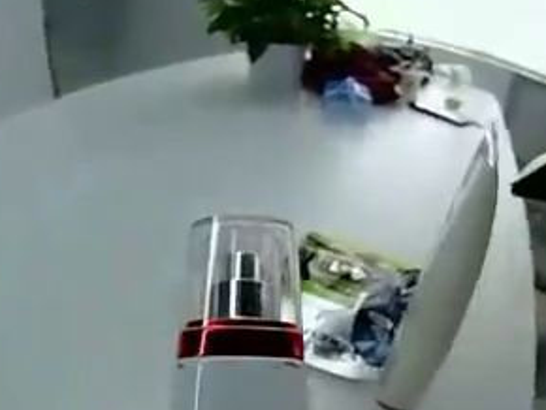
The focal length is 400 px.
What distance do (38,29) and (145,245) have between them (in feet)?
8.863

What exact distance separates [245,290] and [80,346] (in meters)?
0.213

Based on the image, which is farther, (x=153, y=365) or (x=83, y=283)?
(x=83, y=283)

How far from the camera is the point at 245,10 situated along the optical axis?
2.987ft

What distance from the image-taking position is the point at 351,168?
1.871 ft

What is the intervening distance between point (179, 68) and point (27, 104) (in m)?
1.726

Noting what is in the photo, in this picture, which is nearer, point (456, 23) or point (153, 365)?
point (153, 365)

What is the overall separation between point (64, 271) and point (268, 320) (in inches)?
11.80

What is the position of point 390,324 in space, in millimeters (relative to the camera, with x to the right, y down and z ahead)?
(95, 90, 296)

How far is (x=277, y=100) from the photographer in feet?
2.976

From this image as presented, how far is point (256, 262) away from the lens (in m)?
0.121

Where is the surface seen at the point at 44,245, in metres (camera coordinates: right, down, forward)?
(-0.240, 0.034, 0.372)

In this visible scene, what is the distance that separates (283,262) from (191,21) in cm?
269.8

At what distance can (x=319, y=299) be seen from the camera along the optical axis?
1.039 ft

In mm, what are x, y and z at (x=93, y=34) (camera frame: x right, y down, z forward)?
(-1320, -1408, 2708)

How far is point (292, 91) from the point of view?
3.297ft

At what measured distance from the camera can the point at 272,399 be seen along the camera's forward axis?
0.307 ft

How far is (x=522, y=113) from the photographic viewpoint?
127.0cm

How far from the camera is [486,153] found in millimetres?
143

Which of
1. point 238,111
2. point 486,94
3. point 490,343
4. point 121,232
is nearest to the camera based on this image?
point 490,343

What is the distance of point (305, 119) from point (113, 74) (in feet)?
8.411

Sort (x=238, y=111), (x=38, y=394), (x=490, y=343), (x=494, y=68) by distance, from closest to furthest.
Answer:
(x=38, y=394) → (x=490, y=343) → (x=238, y=111) → (x=494, y=68)

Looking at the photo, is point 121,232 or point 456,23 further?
point 456,23
